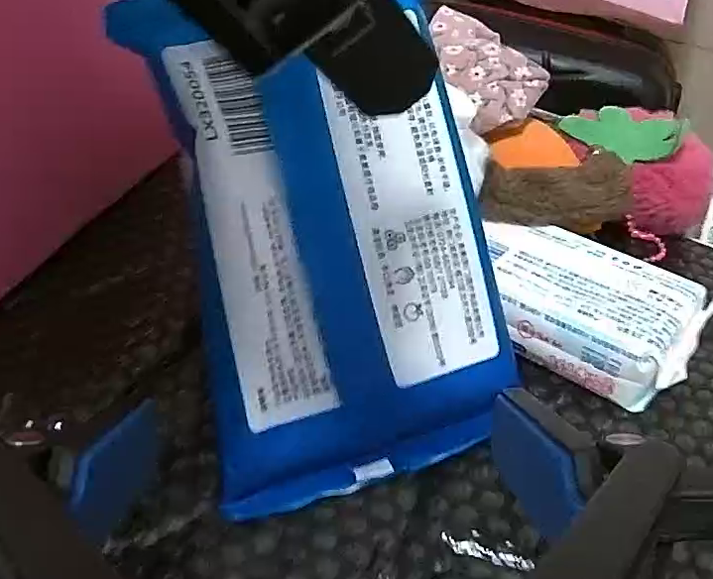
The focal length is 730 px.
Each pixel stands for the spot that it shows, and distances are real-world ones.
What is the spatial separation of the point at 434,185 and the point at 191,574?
109mm

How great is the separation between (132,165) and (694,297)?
0.650 ft

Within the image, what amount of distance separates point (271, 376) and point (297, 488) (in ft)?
0.092

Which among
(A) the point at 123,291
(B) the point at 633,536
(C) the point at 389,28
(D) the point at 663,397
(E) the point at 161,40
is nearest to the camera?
(B) the point at 633,536

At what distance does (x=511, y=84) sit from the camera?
244 mm

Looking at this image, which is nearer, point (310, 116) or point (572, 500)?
point (572, 500)

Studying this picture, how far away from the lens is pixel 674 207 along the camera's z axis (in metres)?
0.251

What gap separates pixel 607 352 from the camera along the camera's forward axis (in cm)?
19.0

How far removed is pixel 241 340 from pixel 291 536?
4.7cm

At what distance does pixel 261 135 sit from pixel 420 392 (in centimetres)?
7.3

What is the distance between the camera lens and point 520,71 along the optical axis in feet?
0.805

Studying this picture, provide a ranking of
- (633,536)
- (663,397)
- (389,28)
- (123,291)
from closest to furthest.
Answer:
(633,536), (389,28), (663,397), (123,291)

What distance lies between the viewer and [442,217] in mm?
184

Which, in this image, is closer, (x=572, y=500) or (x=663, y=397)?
(x=572, y=500)

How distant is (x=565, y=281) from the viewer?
0.675 feet

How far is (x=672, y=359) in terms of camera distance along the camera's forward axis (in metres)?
0.186

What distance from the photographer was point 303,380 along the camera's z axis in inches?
6.76

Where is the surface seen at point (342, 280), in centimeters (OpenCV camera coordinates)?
(-0.3, -0.2, 17.5)

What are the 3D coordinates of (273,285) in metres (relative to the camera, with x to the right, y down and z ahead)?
(-0.019, -0.001, 0.169)

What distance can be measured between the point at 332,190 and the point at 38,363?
0.099 metres

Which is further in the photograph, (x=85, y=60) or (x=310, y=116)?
(x=85, y=60)

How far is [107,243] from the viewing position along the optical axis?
0.243m

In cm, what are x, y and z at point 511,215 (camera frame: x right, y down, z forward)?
(4.8, -2.3, 22.8)
